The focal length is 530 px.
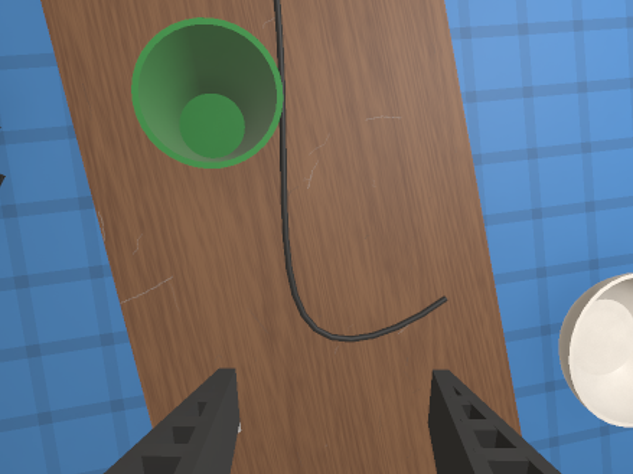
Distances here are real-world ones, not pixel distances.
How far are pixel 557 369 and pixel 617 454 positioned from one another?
0.316 ft

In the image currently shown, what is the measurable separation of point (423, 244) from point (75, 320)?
0.817 feet

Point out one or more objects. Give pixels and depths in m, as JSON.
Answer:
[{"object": "cup", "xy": [206, 92], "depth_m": 0.353}]

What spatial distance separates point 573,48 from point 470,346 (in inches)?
9.57

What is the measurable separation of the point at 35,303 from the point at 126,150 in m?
0.117

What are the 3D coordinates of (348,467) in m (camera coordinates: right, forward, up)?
(0.024, 0.394, -0.173)

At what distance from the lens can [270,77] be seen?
261 millimetres

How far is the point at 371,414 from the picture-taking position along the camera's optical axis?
0.394m

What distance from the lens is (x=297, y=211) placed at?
37.4 centimetres

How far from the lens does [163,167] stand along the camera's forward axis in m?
0.356

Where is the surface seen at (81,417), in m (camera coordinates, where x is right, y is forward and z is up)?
(-0.160, 0.360, -0.123)

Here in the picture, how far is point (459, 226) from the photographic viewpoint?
0.397 meters

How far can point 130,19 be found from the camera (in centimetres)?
34.6

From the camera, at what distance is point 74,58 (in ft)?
1.122

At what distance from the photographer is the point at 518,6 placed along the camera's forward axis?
15.60 inches
